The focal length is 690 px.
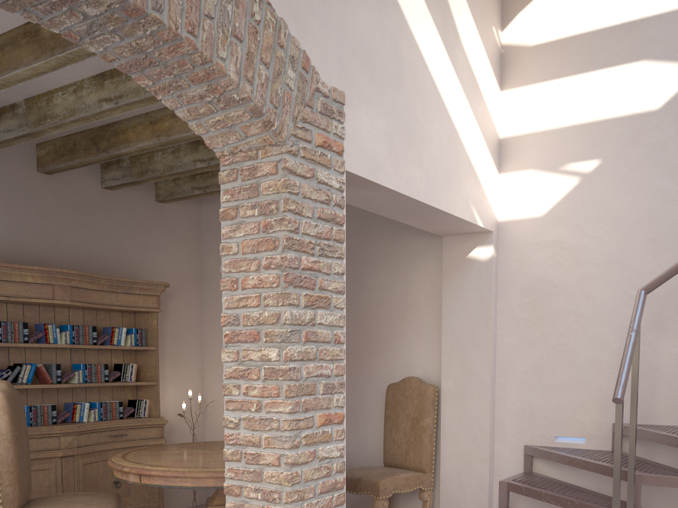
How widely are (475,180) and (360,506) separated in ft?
8.65

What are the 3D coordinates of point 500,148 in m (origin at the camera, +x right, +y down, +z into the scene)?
(1.12, -0.71, 5.08)

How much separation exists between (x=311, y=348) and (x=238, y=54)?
1180 millimetres

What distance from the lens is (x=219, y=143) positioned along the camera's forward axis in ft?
10.6

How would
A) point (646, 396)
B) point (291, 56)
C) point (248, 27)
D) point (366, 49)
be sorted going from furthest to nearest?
1. point (646, 396)
2. point (366, 49)
3. point (291, 56)
4. point (248, 27)

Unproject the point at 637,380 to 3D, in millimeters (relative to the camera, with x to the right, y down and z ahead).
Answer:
(1486, 611, 3354)

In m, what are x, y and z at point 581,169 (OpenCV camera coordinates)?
(1.58, -0.54, 4.72)

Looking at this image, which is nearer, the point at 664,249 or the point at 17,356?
the point at 664,249

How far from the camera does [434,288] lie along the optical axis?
5.22 metres

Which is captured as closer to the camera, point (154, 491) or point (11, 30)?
point (11, 30)

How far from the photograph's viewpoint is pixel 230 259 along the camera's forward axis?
3220 millimetres

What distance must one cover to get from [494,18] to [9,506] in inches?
168

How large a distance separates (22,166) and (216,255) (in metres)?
1.76

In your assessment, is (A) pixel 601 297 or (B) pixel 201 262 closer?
(A) pixel 601 297

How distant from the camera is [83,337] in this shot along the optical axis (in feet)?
17.3

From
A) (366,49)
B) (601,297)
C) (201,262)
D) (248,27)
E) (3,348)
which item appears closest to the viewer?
(248,27)

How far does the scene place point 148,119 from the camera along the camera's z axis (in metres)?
4.76

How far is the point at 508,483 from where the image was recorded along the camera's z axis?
4.17 m

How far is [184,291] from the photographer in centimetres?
642

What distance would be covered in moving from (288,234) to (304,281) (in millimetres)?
212

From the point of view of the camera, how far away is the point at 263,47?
304 cm

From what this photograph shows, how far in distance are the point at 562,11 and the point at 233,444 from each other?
360 cm

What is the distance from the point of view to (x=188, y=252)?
6529mm
